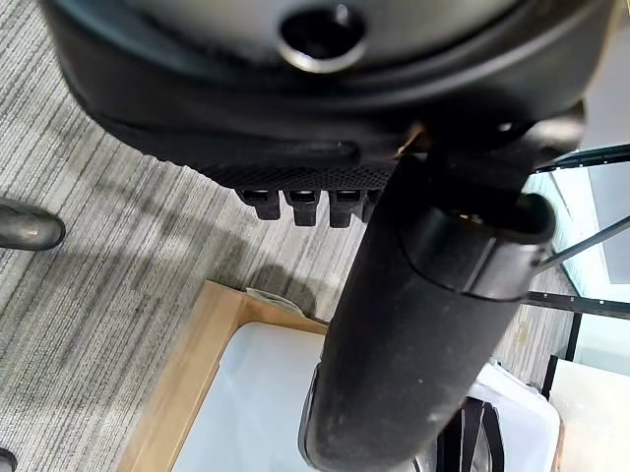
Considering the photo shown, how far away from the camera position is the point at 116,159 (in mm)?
475

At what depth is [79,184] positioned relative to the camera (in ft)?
1.478

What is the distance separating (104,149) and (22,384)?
1.200ft

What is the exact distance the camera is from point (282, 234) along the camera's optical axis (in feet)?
2.140

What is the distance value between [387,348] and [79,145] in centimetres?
57.2

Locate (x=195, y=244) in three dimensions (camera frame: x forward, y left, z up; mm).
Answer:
(548, 245, 8)

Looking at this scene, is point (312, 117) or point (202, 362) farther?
point (202, 362)

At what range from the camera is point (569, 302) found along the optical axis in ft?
2.378

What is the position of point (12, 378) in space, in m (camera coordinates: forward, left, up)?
(0.416, 0.450, -0.184)

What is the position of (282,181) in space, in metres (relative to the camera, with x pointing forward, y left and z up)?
(0.092, 0.014, 0.021)

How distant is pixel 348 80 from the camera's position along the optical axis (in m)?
0.046

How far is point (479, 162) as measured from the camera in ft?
0.185

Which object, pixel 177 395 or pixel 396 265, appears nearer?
pixel 396 265

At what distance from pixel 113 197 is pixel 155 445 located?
1.283 feet

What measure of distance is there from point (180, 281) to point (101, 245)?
0.427 ft

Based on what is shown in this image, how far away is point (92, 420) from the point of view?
1.554ft

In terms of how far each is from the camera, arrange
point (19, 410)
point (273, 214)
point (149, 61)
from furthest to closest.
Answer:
point (19, 410) > point (273, 214) > point (149, 61)

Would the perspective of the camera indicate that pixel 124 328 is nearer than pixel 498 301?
No

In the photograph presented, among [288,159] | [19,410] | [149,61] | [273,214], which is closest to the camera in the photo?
[149,61]

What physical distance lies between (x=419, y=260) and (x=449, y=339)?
0.020 meters

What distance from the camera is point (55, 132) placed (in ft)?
1.416

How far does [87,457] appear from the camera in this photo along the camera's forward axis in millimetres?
470
